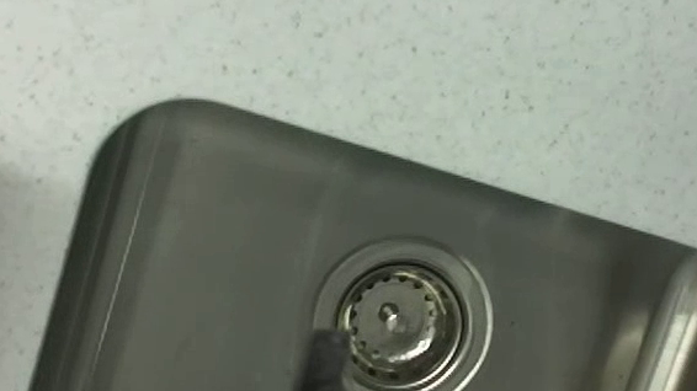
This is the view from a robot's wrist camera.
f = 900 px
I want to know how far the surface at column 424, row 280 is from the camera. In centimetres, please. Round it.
58 centimetres.
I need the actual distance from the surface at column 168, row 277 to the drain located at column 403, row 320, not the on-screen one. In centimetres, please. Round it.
15 centimetres.
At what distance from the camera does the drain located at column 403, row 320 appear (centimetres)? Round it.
59 centimetres.
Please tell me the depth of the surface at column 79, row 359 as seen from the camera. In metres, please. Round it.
0.52 metres.
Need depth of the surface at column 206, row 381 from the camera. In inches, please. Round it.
22 inches.
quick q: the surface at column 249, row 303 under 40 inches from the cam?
Yes.
